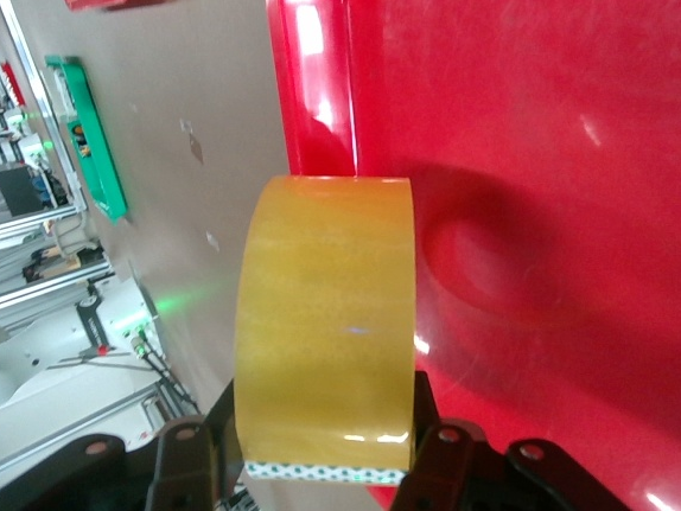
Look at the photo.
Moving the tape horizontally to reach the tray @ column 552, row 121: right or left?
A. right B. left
A
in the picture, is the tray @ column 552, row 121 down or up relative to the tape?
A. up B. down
A
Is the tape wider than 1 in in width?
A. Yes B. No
A
